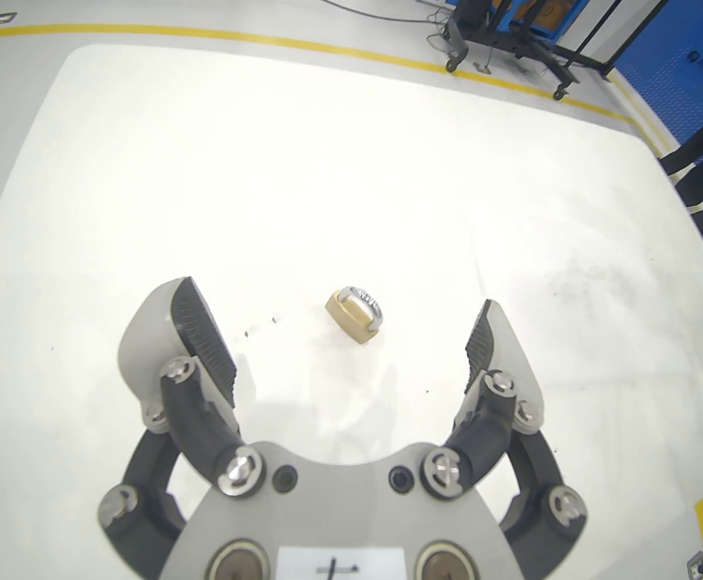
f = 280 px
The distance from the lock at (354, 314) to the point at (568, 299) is ten inches.
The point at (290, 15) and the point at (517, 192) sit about eighty-eight inches from each other.
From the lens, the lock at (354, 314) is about eight inches away.
